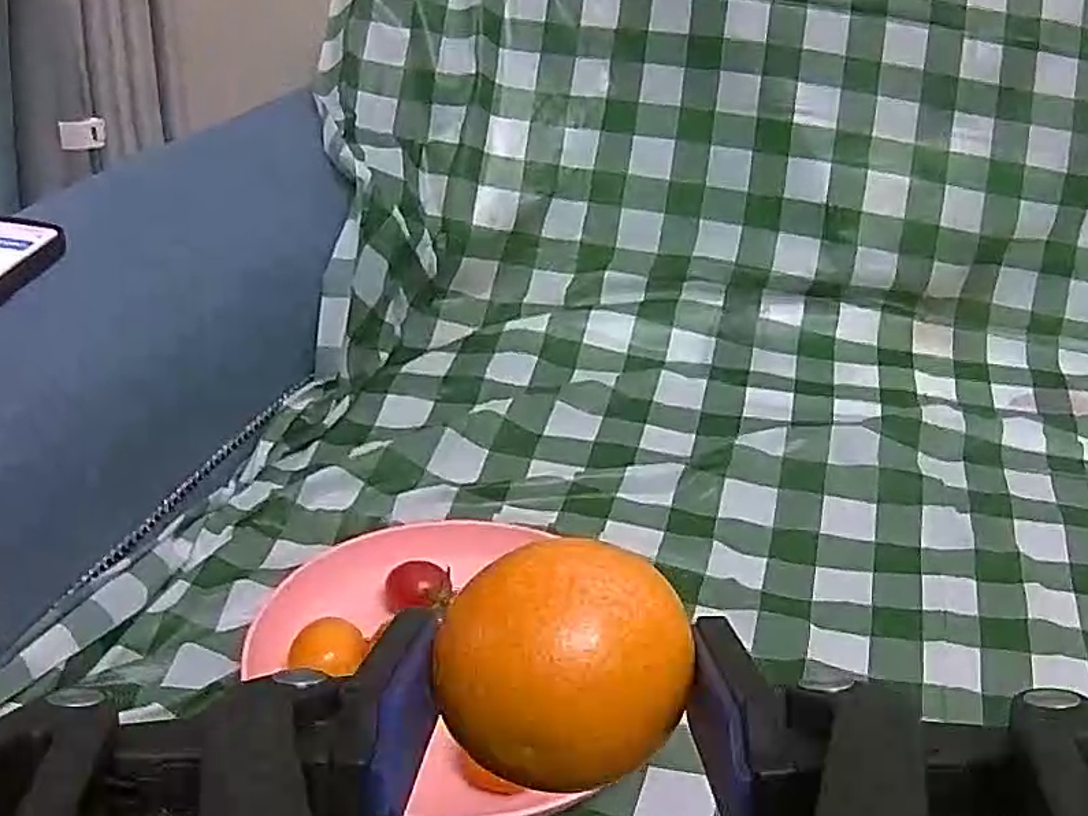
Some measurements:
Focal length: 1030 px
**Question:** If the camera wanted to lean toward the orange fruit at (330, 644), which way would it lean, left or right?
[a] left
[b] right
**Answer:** a

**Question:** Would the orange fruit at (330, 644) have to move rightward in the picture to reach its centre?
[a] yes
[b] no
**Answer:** a

